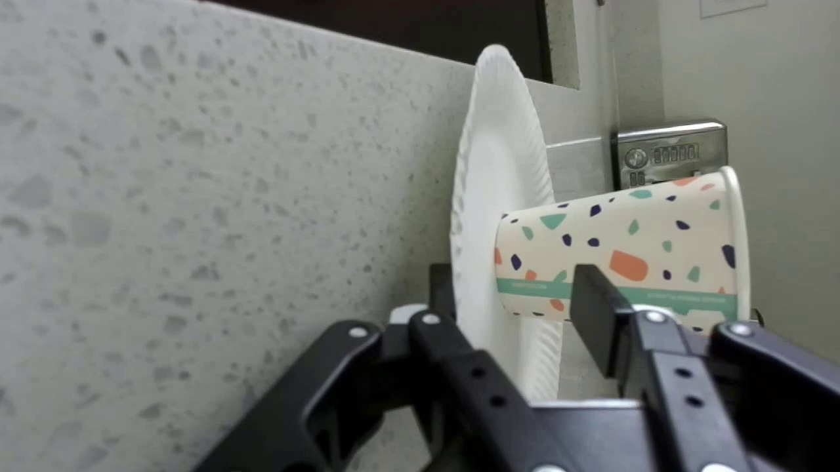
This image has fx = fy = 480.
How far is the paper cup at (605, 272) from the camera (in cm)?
20.9
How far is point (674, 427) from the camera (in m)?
0.079
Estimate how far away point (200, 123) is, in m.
0.096
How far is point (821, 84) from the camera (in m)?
0.997
